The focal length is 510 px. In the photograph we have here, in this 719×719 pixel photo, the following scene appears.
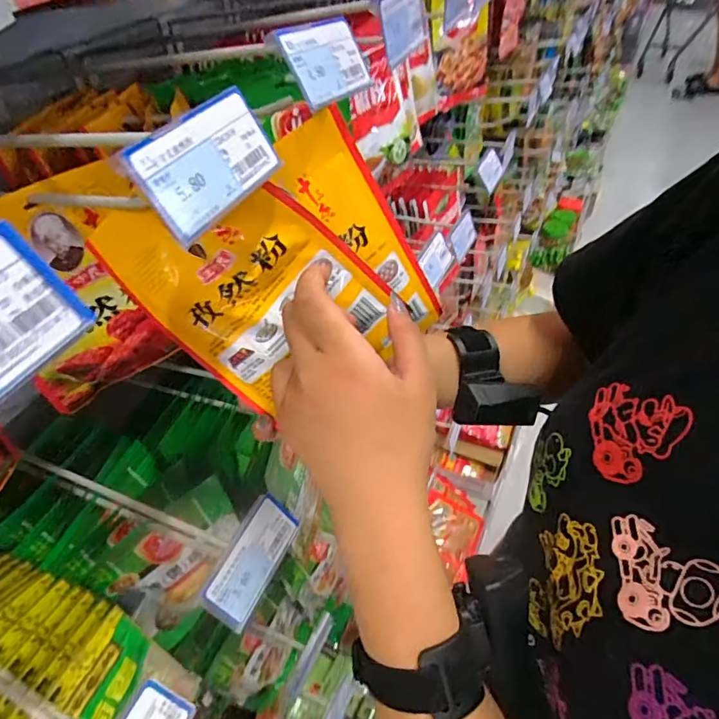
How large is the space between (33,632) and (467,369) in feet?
1.261

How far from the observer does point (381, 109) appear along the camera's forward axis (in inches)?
22.86

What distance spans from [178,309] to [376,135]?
1.251 feet

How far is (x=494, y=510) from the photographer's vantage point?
4.383 ft

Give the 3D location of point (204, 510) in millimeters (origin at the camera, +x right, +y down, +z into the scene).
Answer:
(-144, 141, 475)

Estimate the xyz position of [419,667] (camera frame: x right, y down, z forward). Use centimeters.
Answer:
(2.9, 14.8, 24.5)

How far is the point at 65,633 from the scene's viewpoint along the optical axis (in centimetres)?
37.5

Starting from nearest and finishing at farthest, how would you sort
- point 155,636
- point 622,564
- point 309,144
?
point 622,564 < point 309,144 < point 155,636

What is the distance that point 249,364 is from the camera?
31.5 cm

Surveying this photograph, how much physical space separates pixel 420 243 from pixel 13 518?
0.579 metres

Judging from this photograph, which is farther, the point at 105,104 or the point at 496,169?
the point at 496,169

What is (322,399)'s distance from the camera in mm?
257

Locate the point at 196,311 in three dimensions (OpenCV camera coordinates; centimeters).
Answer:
(-9.4, -2.8, 29.4)

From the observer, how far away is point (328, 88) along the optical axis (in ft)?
0.943

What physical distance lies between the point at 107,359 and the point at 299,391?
19.6 centimetres

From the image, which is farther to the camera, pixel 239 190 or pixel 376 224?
pixel 376 224

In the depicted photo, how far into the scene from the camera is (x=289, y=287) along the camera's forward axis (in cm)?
30.0

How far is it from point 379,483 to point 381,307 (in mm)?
118

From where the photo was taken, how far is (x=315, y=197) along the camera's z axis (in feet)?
1.013

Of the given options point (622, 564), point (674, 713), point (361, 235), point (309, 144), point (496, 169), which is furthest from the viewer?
point (496, 169)

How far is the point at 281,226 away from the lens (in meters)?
0.283

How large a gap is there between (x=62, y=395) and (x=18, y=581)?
164 mm

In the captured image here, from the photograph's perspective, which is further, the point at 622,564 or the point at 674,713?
the point at 622,564
